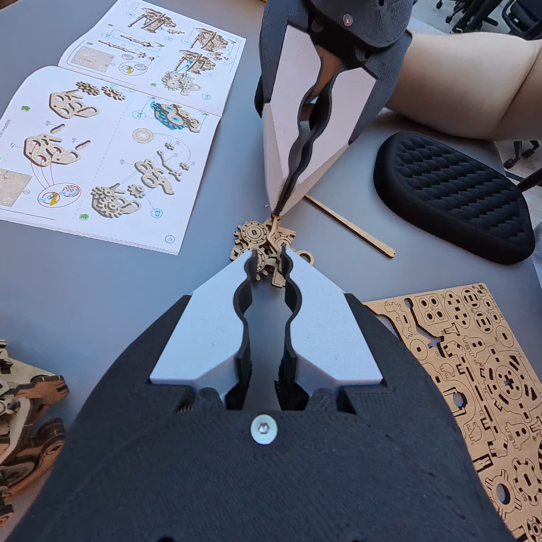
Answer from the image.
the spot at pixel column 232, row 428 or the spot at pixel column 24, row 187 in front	The spot at pixel column 232, row 428
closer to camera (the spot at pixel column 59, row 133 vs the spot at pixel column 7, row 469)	The spot at pixel column 7, row 469
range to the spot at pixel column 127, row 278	0.146 m
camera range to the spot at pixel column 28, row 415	0.086 m
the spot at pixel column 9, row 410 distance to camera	0.086 m
